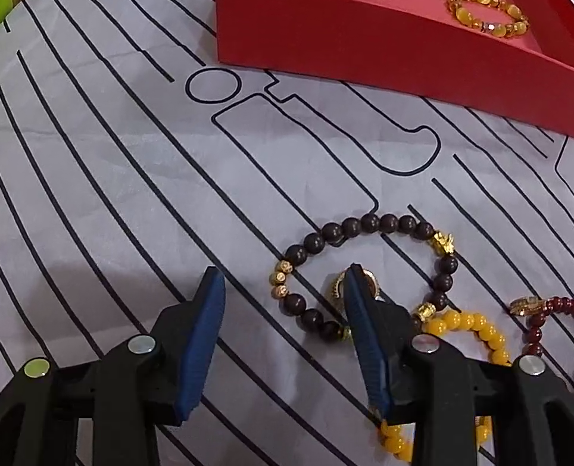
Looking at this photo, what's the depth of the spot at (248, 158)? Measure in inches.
5.7
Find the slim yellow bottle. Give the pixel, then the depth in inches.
no slim yellow bottle visible
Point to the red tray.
(402, 55)
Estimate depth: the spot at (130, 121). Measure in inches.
5.7
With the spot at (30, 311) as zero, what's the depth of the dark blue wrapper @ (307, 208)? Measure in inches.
dark blue wrapper not visible
